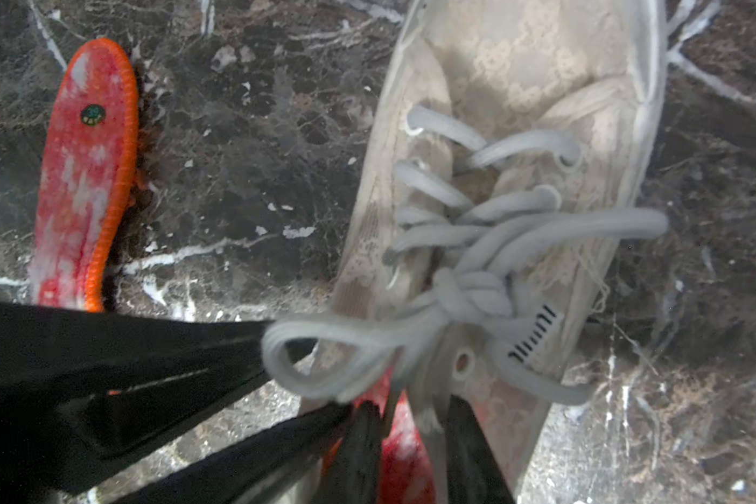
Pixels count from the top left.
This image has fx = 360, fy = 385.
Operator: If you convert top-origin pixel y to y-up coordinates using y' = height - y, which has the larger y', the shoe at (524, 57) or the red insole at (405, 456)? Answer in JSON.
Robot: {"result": "the shoe"}
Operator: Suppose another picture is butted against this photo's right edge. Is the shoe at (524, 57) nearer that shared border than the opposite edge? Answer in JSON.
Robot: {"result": "yes"}
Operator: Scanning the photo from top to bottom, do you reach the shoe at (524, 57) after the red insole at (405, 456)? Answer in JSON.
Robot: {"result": "no"}
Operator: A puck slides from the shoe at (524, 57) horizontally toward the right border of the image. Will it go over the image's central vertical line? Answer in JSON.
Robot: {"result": "no"}
